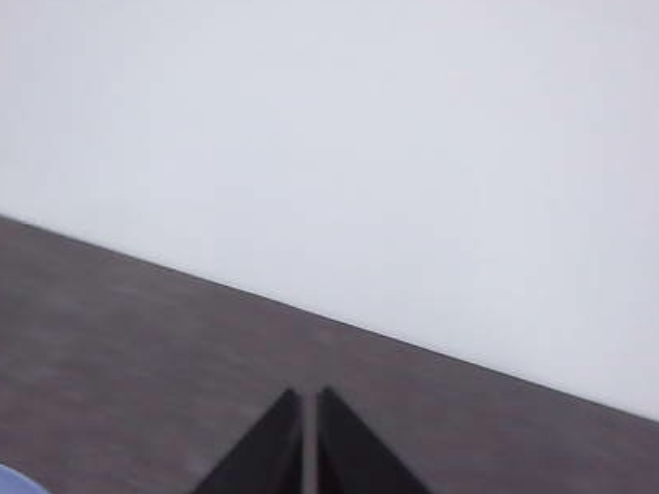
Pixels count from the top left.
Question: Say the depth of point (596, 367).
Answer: 744 mm

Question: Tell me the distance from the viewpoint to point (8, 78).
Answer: 746 mm

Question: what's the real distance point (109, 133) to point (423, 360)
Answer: 403 mm

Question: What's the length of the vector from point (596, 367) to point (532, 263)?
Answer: 130 mm

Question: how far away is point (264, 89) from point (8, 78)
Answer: 274 mm

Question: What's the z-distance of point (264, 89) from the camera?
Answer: 702 mm

